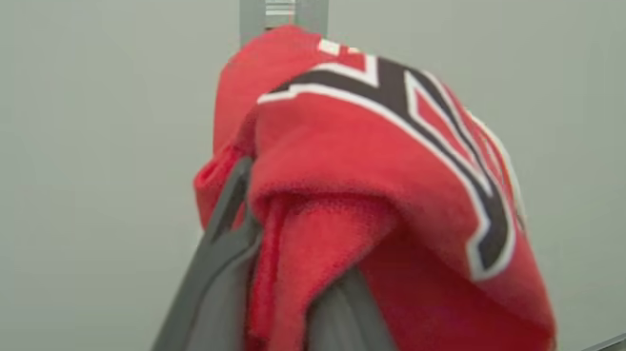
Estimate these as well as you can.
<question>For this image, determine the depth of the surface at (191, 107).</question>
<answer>Estimated at 52.1 cm.</answer>
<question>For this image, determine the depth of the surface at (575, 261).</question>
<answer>Estimated at 94.8 cm.</answer>
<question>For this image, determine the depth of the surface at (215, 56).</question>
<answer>Estimated at 51.3 cm.</answer>
